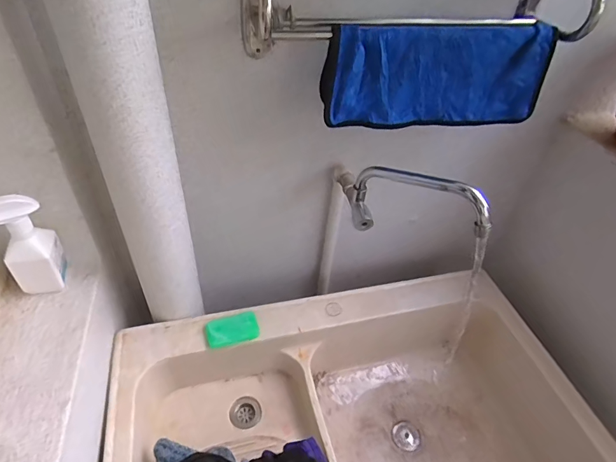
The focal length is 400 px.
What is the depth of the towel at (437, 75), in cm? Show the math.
Endpoints: (320, 76), (547, 72)
Actual size ≈ 33.8 cm
Size in the image = sqrt((547 - 320)^2 + (76 - 72)^2) = 227 px
Depth = focal length * actual size / size in the image = 400 * 33.8 / 227 = 59.6 cm
